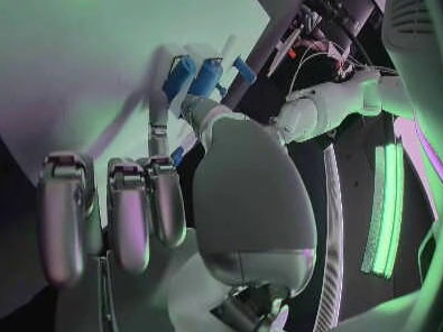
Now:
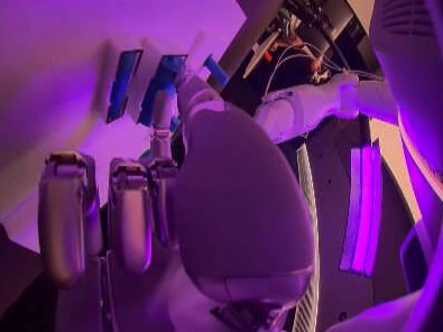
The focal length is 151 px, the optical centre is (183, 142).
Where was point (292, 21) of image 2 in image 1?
[314, 16]
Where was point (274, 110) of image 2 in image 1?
[297, 109]
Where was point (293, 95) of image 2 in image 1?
[316, 94]
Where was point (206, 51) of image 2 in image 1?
[236, 52]
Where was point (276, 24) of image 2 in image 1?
[298, 20]
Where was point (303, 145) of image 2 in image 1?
[330, 145]
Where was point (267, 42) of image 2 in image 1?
[290, 39]
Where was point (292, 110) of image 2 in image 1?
[315, 109]
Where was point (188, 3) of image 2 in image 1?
[222, 12]
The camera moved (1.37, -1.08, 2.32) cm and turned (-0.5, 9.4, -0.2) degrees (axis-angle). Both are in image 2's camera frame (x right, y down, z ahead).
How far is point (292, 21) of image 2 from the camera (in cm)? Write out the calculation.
Match in image 1: (314, 16)
Lens distortion: too large to triangulate
Estimated depth ≈ 96.6 cm
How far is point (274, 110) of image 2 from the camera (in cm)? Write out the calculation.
Match in image 1: (297, 109)
Lens distortion: too large to triangulate
Estimated depth ≈ 34.5 cm
